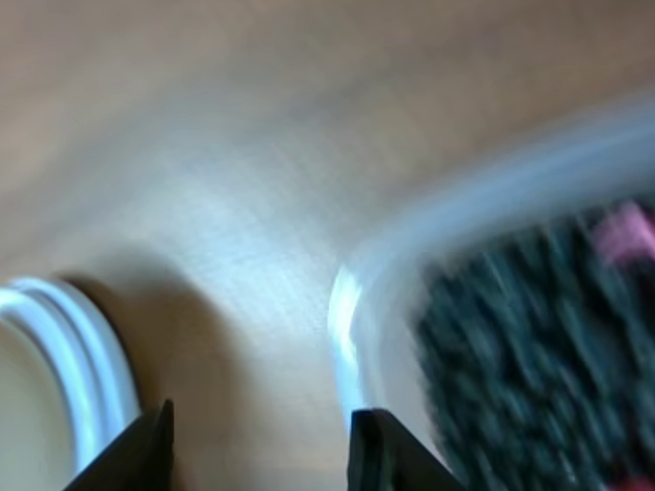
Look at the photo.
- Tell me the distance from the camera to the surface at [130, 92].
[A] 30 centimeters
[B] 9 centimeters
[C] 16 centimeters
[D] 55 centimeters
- A
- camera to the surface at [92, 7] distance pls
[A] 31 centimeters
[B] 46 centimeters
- A
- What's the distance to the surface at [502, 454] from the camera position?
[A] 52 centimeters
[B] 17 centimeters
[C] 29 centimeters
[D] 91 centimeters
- B
